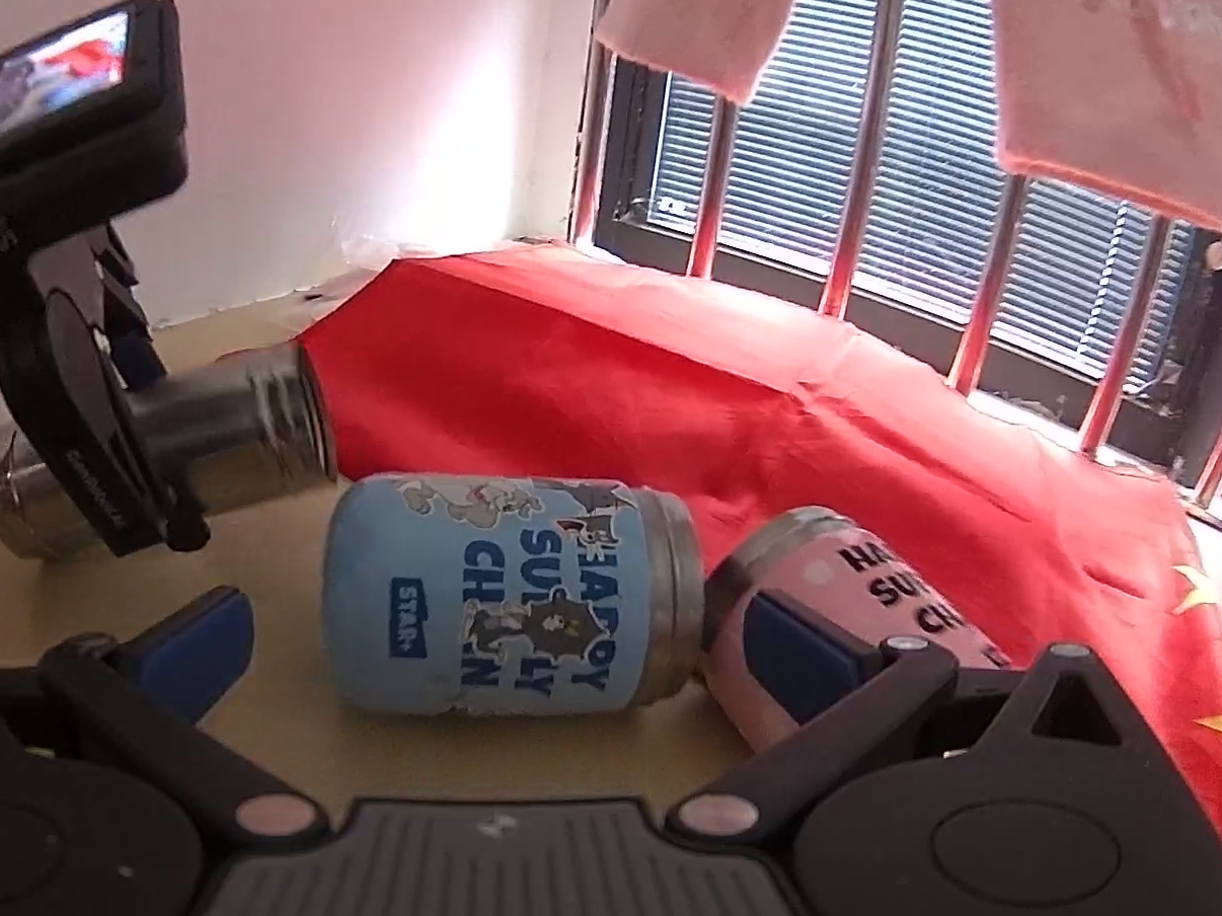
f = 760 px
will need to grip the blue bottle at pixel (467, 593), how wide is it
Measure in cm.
Approx. 7.6 cm.
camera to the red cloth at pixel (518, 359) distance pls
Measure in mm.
Approx. 471 mm.
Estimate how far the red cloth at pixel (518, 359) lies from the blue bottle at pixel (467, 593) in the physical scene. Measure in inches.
Approx. 10.6 in.
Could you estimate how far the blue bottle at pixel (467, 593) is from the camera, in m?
Approx. 0.216 m.
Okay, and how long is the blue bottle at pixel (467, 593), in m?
Approx. 0.118 m.
